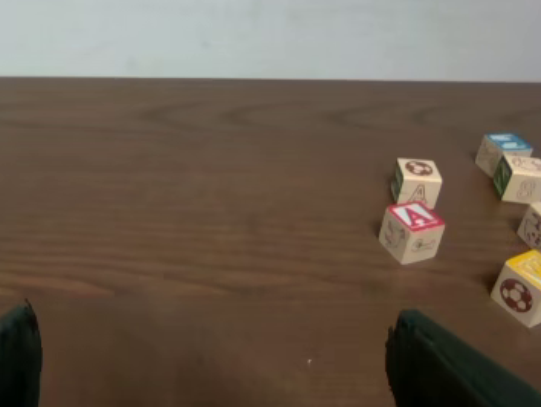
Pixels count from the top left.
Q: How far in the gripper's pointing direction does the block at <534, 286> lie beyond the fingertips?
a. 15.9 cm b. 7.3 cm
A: a.
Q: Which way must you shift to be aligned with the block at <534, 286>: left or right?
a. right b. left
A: a.
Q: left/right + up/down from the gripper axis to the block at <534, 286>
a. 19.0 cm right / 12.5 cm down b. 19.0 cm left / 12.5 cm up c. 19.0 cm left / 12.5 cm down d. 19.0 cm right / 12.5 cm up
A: a.
